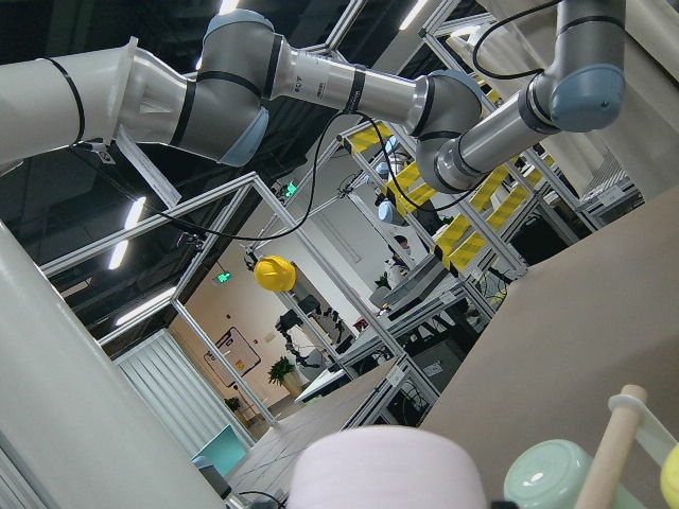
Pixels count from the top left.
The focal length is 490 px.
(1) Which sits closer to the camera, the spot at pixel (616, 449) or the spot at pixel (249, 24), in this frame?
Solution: The spot at pixel (616, 449).
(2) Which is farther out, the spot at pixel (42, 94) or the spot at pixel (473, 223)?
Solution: The spot at pixel (473, 223).
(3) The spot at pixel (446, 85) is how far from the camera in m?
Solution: 0.892 metres.
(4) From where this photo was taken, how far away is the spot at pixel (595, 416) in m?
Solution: 0.608 metres.
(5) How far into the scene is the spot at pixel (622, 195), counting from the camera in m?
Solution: 1.783 metres.
